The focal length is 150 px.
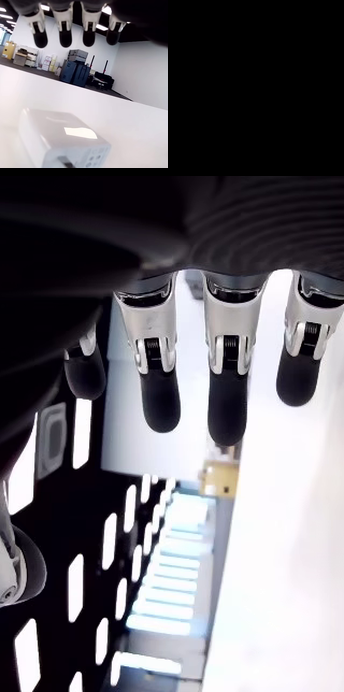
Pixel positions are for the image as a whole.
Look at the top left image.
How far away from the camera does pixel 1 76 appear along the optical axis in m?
0.320

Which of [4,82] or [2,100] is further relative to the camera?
[4,82]

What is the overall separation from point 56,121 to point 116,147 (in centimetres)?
9.8

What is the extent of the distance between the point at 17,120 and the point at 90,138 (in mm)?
92

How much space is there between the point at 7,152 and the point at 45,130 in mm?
38

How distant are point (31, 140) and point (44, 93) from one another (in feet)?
0.713

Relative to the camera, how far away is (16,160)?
9.1 cm

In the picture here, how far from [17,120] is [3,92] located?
93 millimetres

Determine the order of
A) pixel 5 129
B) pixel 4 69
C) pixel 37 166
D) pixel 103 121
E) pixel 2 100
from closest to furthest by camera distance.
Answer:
pixel 37 166, pixel 5 129, pixel 2 100, pixel 103 121, pixel 4 69

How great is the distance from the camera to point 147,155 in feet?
0.575

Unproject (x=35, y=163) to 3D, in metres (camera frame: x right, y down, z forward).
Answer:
(-0.035, 0.057, 0.093)

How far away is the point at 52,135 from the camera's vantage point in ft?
0.321

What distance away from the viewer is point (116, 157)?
15.2cm

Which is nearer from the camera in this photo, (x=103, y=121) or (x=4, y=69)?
(x=103, y=121)

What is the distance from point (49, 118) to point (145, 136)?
0.682 ft

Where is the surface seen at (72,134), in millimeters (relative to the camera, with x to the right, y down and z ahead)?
(-8, 37, 108)

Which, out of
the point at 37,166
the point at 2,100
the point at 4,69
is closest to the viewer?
the point at 37,166

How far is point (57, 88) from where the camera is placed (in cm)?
41.0

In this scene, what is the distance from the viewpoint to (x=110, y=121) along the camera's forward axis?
10.97 inches

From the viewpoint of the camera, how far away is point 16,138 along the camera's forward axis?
119 millimetres

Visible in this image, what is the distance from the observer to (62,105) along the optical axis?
0.923 ft

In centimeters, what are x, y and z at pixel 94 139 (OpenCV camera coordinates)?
(0.8, 4.1, 10.8)
